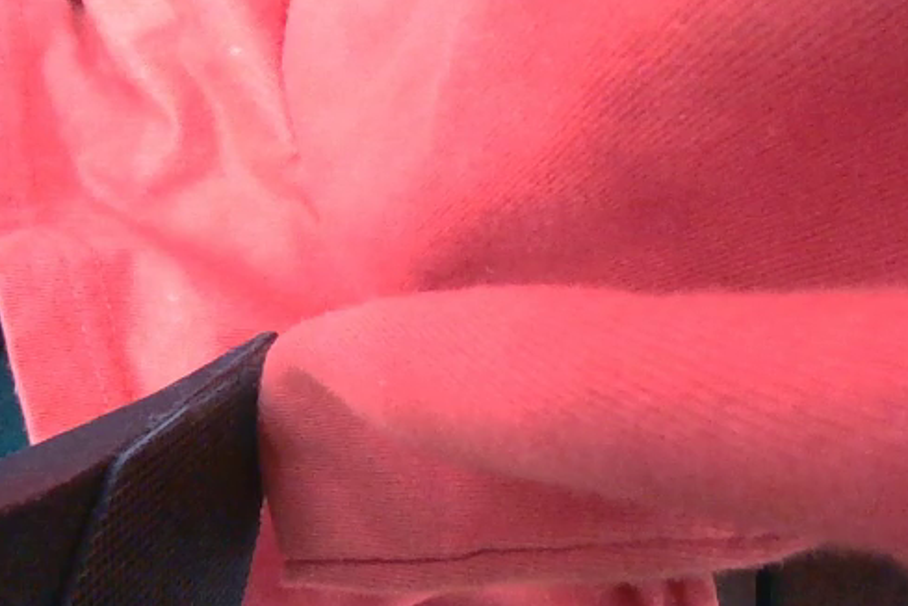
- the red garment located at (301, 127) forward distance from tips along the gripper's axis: 40 mm.
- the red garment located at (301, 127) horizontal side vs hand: Left.
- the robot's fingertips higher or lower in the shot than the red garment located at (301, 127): Lower.
